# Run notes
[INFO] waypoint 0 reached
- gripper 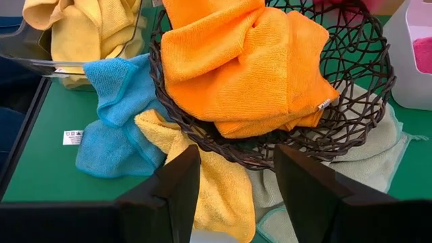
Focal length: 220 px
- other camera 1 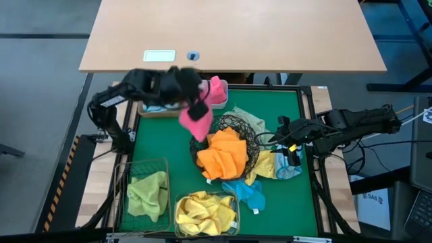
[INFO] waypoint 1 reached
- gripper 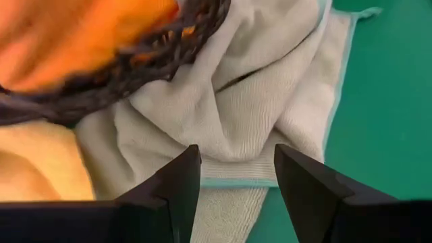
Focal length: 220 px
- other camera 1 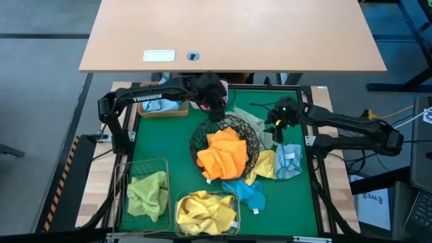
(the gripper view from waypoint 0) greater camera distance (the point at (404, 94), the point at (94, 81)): the point at (404, 94)
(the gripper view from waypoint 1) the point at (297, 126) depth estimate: 0.17 metres
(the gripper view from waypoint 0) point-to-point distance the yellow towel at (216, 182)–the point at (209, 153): 0.04 metres
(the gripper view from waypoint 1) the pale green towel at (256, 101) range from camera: 0.17 metres
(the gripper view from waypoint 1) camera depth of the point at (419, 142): 0.19 metres
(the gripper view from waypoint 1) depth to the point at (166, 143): 0.17 metres
